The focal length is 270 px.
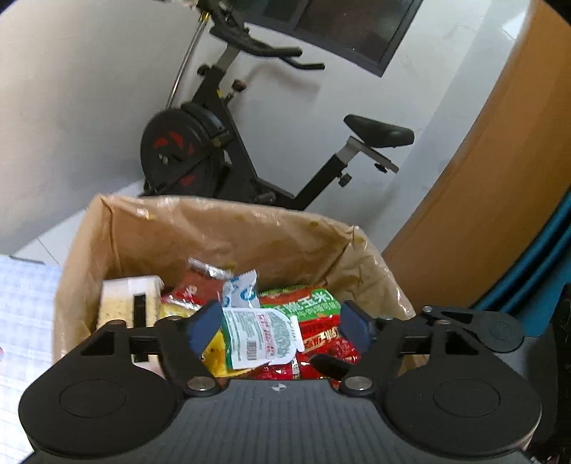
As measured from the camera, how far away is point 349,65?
1.124 m

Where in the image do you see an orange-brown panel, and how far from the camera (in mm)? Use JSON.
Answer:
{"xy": [500, 178], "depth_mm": 493}

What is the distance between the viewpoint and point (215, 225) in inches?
8.41

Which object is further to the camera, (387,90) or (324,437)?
(387,90)

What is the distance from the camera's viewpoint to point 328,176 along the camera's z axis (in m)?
1.073

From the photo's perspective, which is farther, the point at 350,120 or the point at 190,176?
the point at 190,176

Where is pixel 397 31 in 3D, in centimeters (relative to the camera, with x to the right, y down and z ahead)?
(61.9, -113.9, 104.5)

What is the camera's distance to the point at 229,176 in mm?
1221

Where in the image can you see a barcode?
[252, 349]

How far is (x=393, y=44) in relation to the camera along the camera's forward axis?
42.70 inches

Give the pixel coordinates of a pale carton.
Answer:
[129, 300]

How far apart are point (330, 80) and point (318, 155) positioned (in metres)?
0.411

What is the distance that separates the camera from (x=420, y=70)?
1.043m

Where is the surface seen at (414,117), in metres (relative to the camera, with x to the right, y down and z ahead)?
(0.646, -0.601, 1.134)

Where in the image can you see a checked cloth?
[21, 321]

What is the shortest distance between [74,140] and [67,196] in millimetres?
277

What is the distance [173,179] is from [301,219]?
114.0cm

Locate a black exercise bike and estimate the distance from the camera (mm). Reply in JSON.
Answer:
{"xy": [221, 143], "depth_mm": 1151}

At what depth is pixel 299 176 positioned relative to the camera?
56.56 inches

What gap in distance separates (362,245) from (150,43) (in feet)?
4.457

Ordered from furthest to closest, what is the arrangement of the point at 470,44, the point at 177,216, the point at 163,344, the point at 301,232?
the point at 470,44 → the point at 301,232 → the point at 177,216 → the point at 163,344

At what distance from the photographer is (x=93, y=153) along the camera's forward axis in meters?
1.008

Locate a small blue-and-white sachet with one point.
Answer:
[243, 293]
